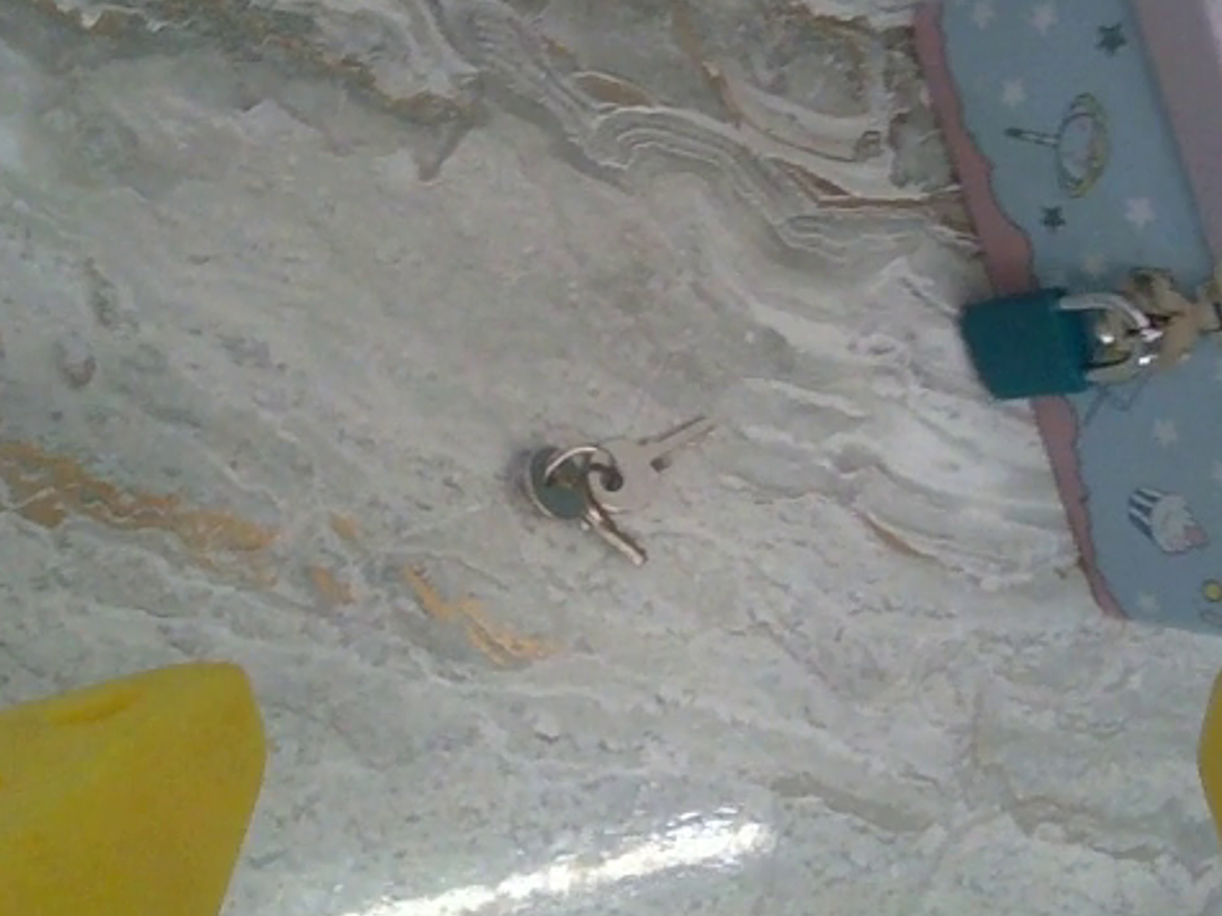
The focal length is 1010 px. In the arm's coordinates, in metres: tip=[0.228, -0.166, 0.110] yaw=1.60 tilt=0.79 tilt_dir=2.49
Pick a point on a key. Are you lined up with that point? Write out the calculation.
Key: pixel (580, 485)
Going straight down, the gripper lands at: (428, 610)
Error right in the picture ≈ 0.027 m
Error up in the picture ≈ 0.021 m
Picture right, in the arm's axes = (cos(yaw), sin(yaw)) = (cos(1.60), sin(1.60)) = (-0.029, 1.000)
Picture up, in the arm's axes = (-sin(yaw), cos(yaw)) = (-1.000, -0.029)
Move = error right * picture right + error up * picture up = 0.027 * (-0.029, 1.000) + 0.021 * (-1.000, -0.029) = (-0.022, 0.026) m
Target = tip + move = (0.228, -0.166) + (-0.022, 0.026) = (0.206, -0.140) m
Distance to move = sqrt((-0.022)^2 + 0.026^2) = 0.034 m
Lined up (within 0.02 m)? 0.034 >= 0.02, so no
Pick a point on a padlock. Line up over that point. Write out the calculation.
Padlock: pixel (1050, 343)
Going straight down, the gripper lands at: (428, 610)
Error right in the picture ≈ 0.131 m
Error up in the picture ≈ 0.053 m
Picture right, in the arm's axes = (cos(yaw), sin(yaw)) = (cos(1.60), sin(1.60)) = (-0.029, 1.000)
Picture up, in the arm's axes = (-sin(yaw), cos(yaw)) = (-1.000, -0.029)
Move = error right * picture right + error up * picture up = 0.131 * (-0.029, 1.000) + 0.053 * (-1.000, -0.029) = (-0.057, 0.129) m
Target = tip + move = (0.228, -0.166) + (-0.057, 0.129) = (0.171, -0.037) m
Distance to move = sqrt((-0.057)^2 + 0.129^2) = 0.141 m
Lined up before the move (within 0.02 m)? 0.141 >= 0.02, so no
